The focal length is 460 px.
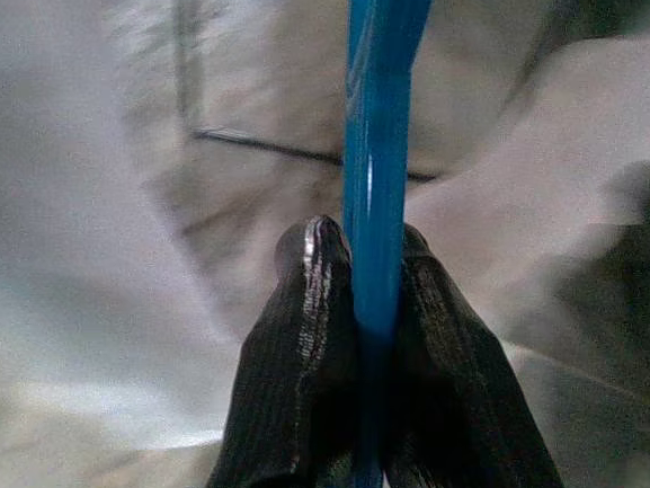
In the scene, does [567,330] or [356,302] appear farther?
[567,330]

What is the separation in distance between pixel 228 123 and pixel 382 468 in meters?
0.90

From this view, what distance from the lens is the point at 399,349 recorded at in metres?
0.06

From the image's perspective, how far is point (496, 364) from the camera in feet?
0.20

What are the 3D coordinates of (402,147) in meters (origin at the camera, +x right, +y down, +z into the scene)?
(0.010, -0.013, 0.061)

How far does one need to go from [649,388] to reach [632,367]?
4.2 centimetres

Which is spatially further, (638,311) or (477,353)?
(638,311)

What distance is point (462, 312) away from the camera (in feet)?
0.21

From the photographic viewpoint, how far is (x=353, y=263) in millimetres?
65

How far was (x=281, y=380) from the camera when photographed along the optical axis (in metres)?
0.06

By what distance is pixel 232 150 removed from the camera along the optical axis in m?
0.88

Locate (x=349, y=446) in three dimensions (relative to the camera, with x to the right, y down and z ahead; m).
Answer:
(0.003, 0.028, 0.064)

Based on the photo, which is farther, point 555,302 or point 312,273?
point 555,302

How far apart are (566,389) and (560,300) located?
0.504 ft

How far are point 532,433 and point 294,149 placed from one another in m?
0.87

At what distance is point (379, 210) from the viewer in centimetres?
6.1

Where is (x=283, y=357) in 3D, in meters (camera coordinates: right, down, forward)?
(-0.005, 0.014, 0.058)

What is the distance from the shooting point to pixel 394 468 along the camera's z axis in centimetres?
6.6

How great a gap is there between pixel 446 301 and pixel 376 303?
1.0 cm

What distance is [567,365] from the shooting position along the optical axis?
814 mm

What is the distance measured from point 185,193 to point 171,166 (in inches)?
2.55
